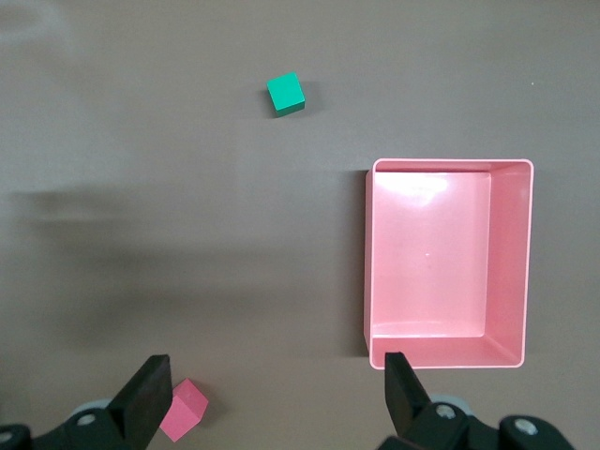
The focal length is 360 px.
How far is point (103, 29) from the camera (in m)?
0.611
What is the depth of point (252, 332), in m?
0.654
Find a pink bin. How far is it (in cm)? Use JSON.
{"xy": [449, 265], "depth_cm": 64.7}
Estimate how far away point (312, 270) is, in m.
0.646
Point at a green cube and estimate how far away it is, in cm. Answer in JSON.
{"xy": [285, 93], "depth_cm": 57.8}
